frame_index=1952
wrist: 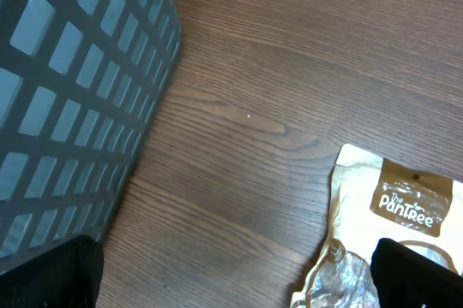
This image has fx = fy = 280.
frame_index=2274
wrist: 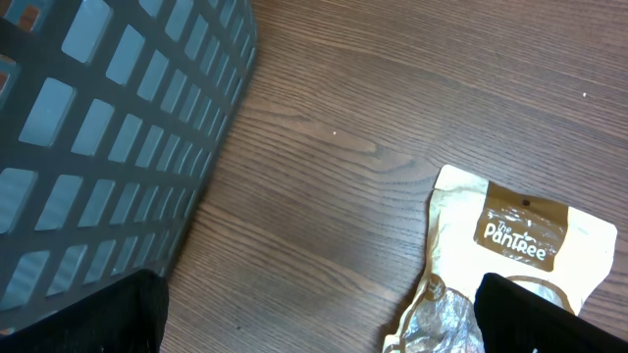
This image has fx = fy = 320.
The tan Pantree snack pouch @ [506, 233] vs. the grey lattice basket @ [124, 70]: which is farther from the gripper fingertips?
The tan Pantree snack pouch.
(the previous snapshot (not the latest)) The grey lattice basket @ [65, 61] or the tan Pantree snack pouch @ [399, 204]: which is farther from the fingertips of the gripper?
The tan Pantree snack pouch.
